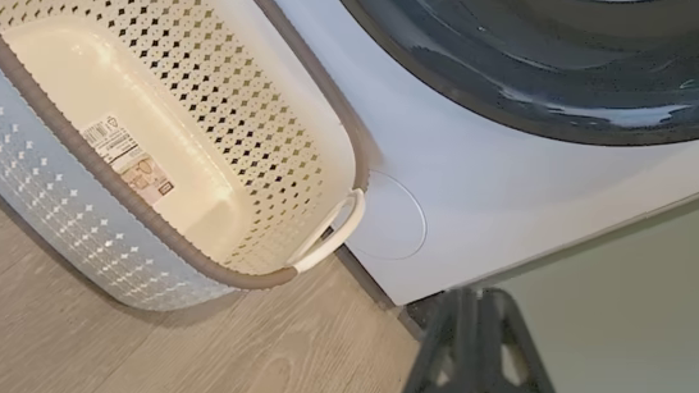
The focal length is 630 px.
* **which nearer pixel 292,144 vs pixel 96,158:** Pixel 96,158.
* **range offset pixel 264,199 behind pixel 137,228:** 194 mm.
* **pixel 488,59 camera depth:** 444 mm.
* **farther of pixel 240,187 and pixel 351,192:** Pixel 240,187.
